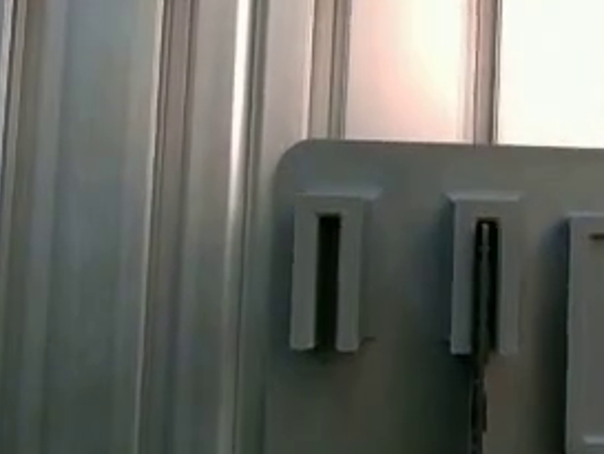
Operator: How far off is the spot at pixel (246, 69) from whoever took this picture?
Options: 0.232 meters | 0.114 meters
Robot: 0.232 meters
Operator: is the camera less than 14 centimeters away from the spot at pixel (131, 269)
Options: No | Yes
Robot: No
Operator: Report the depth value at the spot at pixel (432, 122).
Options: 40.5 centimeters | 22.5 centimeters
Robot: 22.5 centimeters
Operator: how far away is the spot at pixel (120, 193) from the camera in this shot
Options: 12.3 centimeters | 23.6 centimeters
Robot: 23.6 centimeters
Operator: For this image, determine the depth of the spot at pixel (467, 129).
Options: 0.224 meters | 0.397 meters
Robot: 0.224 meters
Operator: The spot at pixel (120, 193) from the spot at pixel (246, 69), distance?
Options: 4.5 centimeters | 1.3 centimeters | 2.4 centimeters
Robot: 4.5 centimeters
